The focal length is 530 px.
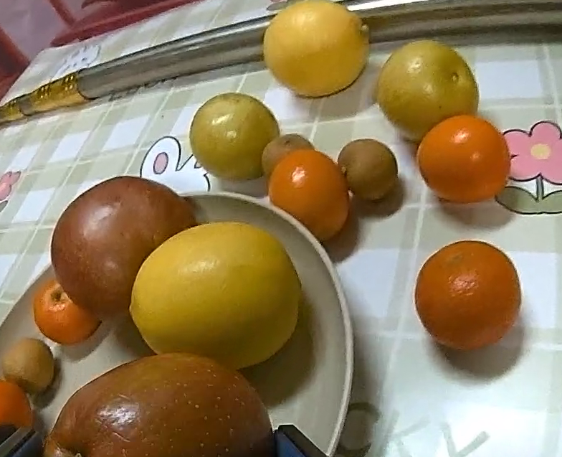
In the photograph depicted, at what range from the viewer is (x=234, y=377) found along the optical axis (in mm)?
131

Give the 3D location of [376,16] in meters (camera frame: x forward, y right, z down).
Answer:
(0.320, 0.065, -0.133)

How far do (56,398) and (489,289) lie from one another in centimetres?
20.3

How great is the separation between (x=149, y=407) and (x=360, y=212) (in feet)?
0.538

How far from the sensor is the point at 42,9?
77.3 centimetres

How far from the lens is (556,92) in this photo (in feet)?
0.822

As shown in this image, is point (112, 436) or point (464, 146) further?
point (464, 146)

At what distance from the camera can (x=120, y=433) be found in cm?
10.6

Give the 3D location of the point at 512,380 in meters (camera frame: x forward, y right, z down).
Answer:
(0.176, 0.085, 0.050)

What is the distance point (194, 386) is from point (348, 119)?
0.213 metres

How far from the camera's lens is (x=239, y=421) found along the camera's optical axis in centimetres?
12.0

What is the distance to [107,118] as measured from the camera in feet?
1.417

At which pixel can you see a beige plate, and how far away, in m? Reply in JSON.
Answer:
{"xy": [326, 272], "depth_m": 0.204}

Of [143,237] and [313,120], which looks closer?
[143,237]

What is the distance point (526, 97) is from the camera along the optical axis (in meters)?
0.258

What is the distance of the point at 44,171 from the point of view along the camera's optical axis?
0.429m

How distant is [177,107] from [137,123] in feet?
0.117

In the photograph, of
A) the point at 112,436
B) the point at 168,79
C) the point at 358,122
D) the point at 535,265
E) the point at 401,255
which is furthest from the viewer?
the point at 168,79
